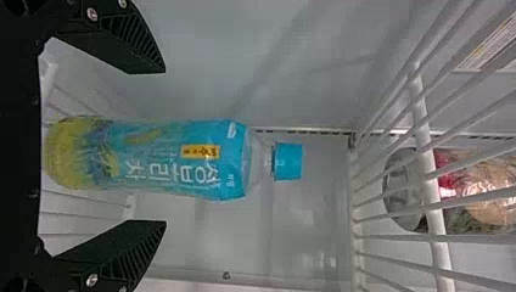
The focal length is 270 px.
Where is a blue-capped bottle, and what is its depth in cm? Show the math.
Location: (177, 159)
Endpoints: (172, 194), (173, 122)
Apparent size = √((173 - 172)² + (194 - 122)²) = 72 px
True size ≈ 5.6 cm
Depth = focal length · true size / apparent size = 270 · 5.6 / 72 = 21.0 cm
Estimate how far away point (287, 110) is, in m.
0.29
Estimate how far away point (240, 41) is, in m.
0.19
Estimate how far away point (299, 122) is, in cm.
32.4
